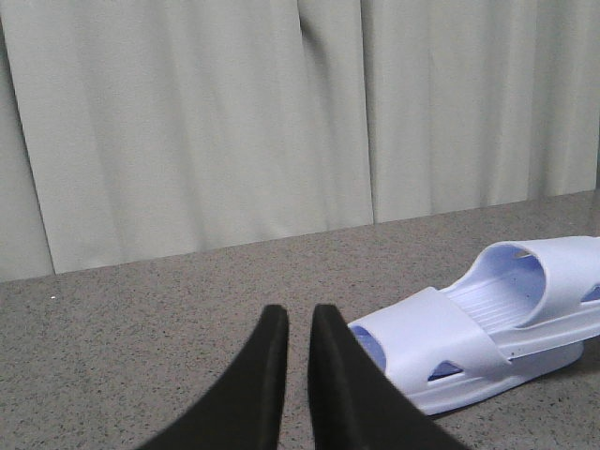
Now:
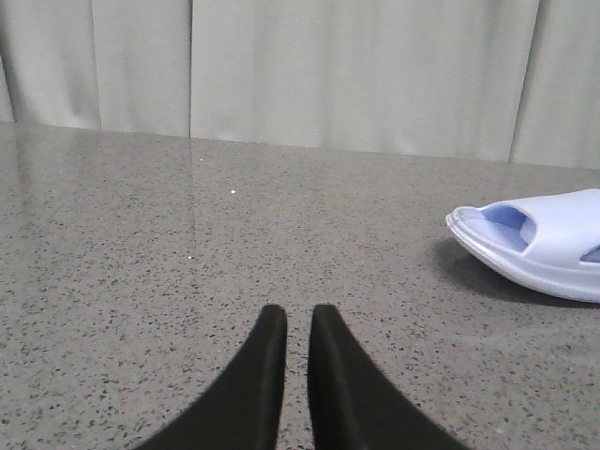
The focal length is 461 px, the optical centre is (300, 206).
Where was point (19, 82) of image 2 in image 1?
out of view
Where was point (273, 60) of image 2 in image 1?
[128, 180]
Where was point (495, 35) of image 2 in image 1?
[335, 120]
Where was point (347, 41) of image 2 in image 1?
[200, 149]
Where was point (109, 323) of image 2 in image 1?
out of view
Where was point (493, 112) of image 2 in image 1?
[350, 184]
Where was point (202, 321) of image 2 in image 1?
out of view
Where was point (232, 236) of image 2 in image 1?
[106, 423]
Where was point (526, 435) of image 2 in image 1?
out of view
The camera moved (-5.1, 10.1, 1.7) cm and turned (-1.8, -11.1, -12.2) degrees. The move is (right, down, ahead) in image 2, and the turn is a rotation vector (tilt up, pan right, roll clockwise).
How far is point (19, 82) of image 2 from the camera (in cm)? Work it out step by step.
Match in image 1: out of view, so can't triangulate
Estimated depth: about 58.7 cm
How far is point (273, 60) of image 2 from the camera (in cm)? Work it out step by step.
Match in image 1: (128, 180)
Lens distortion: small
Corrected for the turn = (128, 180) rotated by (1.8, 11.1, 12.2) degrees = (233, 142)
Disparity in y = 142 - 60 = 82 px
Pixels from centre = 142 - 206 = -64 px
Depth = (focal length * move down - pixels from centre * move ahead) / disparity = (461 * 10.1 - (-64) * 1.7) / 82 = (4656.1 - (-108.8)) / 82 = 4764.9 / 82 = 58.1 cm
